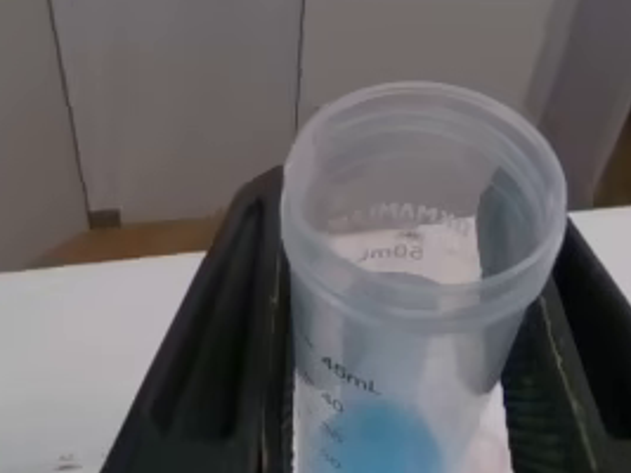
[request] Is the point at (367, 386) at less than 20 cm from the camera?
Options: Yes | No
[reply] Yes
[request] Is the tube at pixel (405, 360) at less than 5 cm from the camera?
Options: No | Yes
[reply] No
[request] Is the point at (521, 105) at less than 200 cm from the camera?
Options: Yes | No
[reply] Yes
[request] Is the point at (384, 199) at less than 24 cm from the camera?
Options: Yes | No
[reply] Yes
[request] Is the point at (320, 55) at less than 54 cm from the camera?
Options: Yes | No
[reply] No
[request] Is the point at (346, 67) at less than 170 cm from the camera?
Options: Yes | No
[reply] Yes
